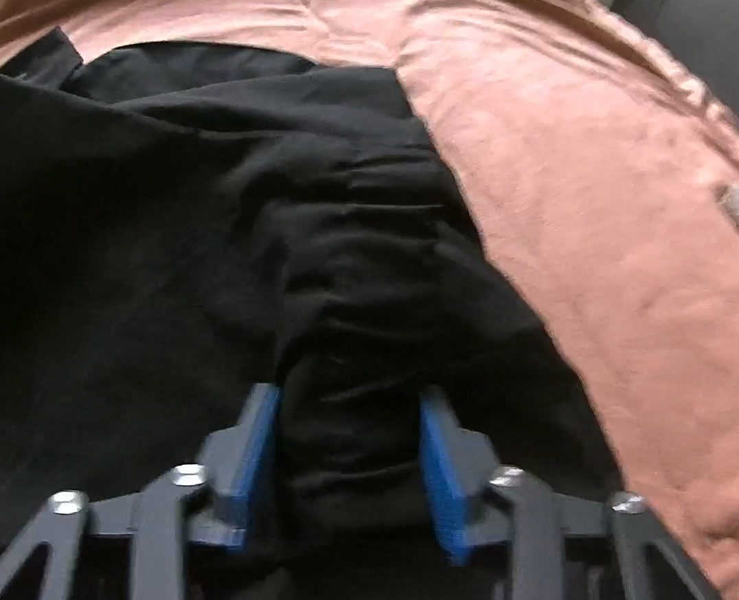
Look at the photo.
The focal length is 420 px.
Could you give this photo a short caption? Gripper above a dark garment
What's the length of the vector from the terracotta bedspread at (580,139) to the large black shirt at (149,235), in m? Roughly is fine. 0.26 m.
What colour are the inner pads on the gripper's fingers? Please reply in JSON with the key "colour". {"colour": "blue"}
What distance is the large black shirt at (149,235) from the camera at, in m? Roughly is fine. 0.13 m.
Is the terracotta bedspread at (580,139) at a shallower depth than the spot at (452,403)? No.
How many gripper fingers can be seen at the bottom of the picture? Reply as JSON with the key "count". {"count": 2}
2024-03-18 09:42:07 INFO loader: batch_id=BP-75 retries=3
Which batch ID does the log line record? The log line records the batch ID BP-75.
What distance is the spot at (597,242) from the camera at, in m? Roughly is fine. 0.20 m.
